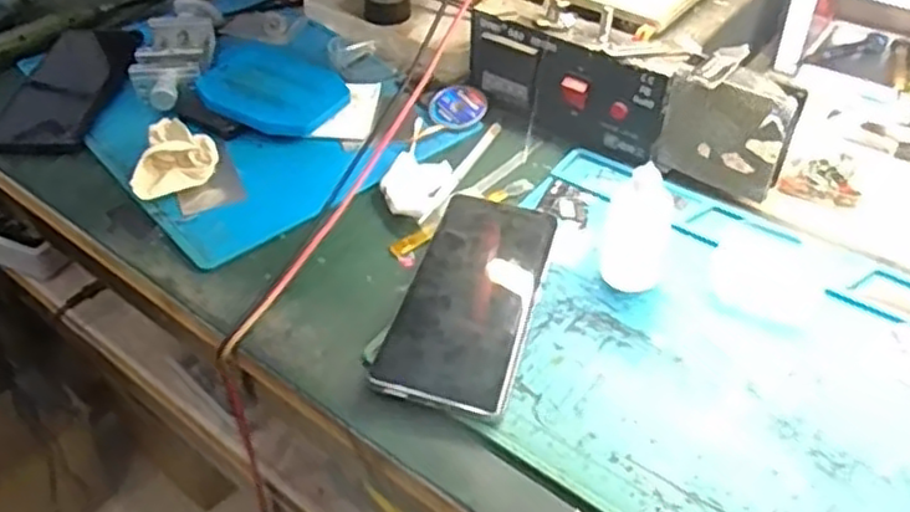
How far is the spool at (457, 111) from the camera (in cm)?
63.9
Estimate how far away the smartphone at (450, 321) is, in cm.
48.1
